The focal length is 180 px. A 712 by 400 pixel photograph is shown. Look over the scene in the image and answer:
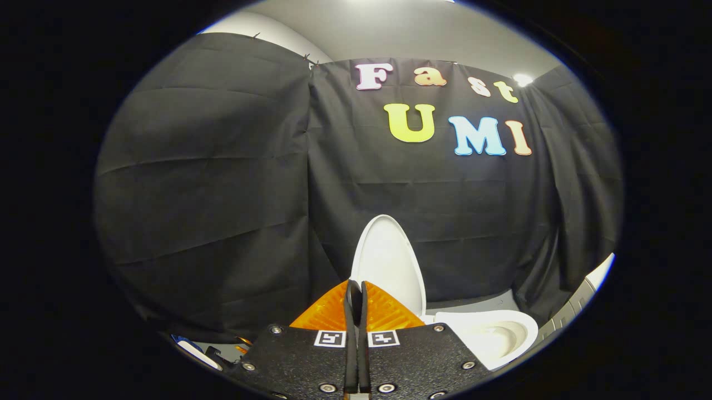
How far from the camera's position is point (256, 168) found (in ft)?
2.273

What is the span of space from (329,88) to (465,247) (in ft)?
4.834

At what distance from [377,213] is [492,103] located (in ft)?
4.184

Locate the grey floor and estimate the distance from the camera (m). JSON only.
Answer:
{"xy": [478, 302], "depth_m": 0.855}

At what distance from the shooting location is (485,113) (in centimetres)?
87.9

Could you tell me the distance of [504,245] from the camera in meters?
0.876

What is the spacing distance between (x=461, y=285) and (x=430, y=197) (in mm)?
682

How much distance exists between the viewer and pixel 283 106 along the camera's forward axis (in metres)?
0.795

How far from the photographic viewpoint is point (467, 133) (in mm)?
915

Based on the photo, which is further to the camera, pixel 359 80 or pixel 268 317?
pixel 359 80

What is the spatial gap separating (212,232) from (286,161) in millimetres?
534

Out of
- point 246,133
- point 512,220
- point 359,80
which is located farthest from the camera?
point 359,80

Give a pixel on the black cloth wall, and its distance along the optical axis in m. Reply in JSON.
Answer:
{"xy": [222, 195], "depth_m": 0.552}

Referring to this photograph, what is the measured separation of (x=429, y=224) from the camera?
37.72 inches

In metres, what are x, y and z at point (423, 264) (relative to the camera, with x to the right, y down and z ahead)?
(0.359, 0.378, 0.963)

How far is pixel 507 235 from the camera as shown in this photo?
87.1 centimetres

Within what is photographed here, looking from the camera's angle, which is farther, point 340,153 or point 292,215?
point 340,153

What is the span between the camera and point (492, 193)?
2.928ft

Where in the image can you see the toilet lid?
(389, 261)

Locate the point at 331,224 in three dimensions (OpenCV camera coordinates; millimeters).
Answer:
(-162, 108, 988)

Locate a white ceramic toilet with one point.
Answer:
(489, 333)
